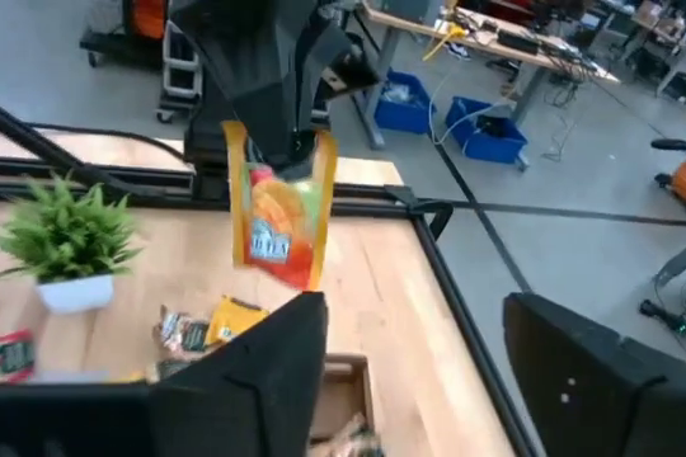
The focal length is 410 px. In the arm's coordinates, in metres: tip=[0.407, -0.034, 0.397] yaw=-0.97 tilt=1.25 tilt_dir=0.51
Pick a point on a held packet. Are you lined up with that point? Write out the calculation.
Held packet: pixel (278, 217)
Where the gripper would land, going straight down: below the image
Error right in the image ≈ -0.046 m
Error up in the image ≈ 0.084 m
Image right, in the arm's axes = (cos(yaw), sin(yaw)) = (cos(-0.97), sin(-0.97)) = (0.565, -0.825)
Image up, in the arm's axes = (-sin(yaw), cos(yaw)) = (0.825, 0.565)
Move = error right × image right + error up × image up = -0.046 × (0.565, -0.825) + 0.084 × (0.825, 0.565) = (0.043, 0.085) m
Target = tip + move = (0.407, -0.034) + (0.043, 0.085) = (0.450, 0.051) m
Distance to move = √(0.043² + 0.085²) = 0.095 m
Lined up (within 0.02 m)? 0.095 ≥ 0.02, so no
